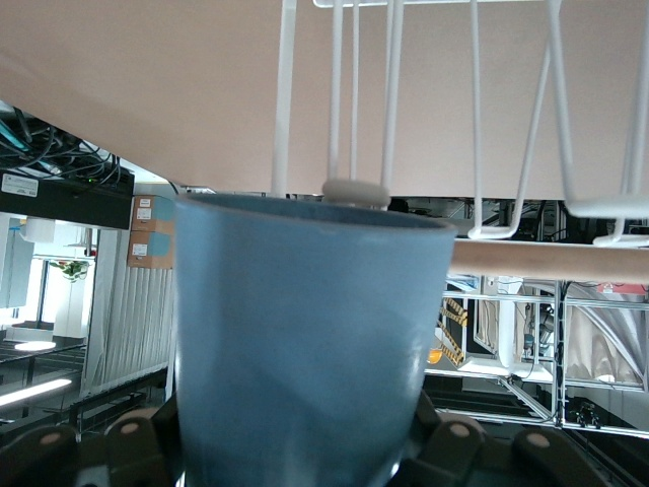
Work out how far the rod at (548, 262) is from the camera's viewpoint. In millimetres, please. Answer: About 147 millimetres
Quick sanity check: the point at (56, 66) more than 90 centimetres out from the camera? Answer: No
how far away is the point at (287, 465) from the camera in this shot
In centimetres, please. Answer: About 10.0 centimetres
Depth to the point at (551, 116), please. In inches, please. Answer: About 16.0 inches
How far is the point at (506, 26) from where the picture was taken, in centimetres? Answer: About 27.1 centimetres
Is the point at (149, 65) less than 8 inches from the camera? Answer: No
